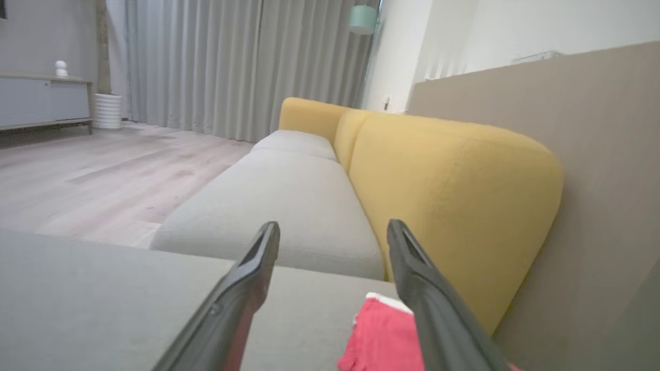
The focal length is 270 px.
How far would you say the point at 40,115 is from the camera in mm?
1987

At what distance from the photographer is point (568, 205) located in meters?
0.570

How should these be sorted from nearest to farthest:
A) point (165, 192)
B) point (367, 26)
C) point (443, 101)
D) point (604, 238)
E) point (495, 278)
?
point (604, 238), point (495, 278), point (443, 101), point (165, 192), point (367, 26)

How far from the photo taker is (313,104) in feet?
9.236

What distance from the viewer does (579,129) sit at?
58.1 cm

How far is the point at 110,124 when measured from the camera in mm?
2831

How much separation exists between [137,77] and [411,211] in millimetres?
4048

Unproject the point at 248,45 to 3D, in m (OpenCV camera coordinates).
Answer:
(-0.989, -1.688, 3.368)

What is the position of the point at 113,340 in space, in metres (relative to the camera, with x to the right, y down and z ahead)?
(-0.226, 0.160, 0.258)

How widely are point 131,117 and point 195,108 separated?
85.1 centimetres

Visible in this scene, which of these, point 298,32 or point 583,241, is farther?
point 298,32

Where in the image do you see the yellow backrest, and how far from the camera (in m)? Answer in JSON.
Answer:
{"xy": [449, 197], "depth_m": 0.556}

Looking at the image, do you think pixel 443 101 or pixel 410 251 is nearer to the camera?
pixel 410 251

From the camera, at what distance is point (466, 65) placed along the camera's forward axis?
1.654 m

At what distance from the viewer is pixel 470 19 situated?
5.447 feet

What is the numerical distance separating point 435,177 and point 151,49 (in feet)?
13.091

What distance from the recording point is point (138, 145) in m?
2.494

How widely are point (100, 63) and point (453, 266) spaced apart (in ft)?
12.254
